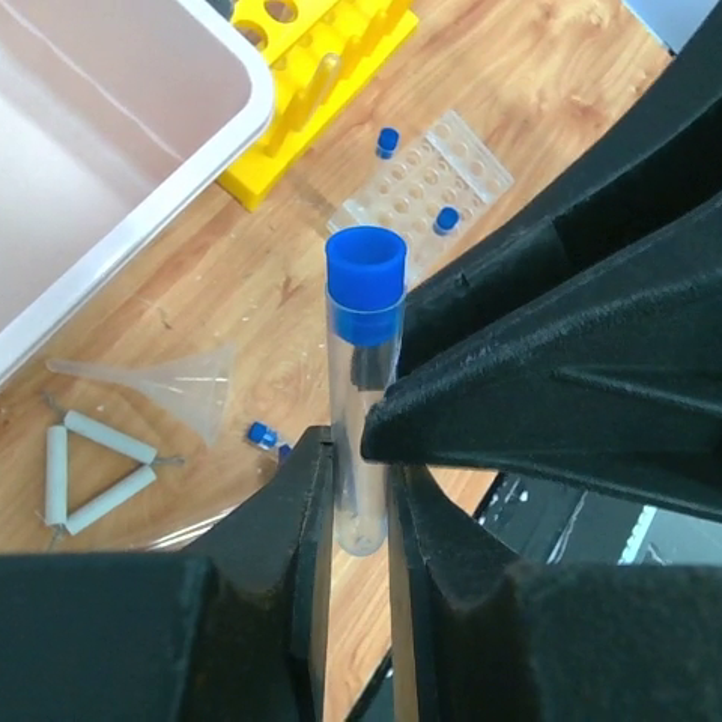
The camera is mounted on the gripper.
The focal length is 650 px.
Question: To bring the funnel @ (182, 376) to the middle of the view, should the image content be dragged right or left? Return JSON.
Answer: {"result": "right"}

Question: To drag the funnel @ (182, 376) toward the centre of the photo, which way should it be pulled, left or right? Return JSON.
Answer: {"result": "right"}

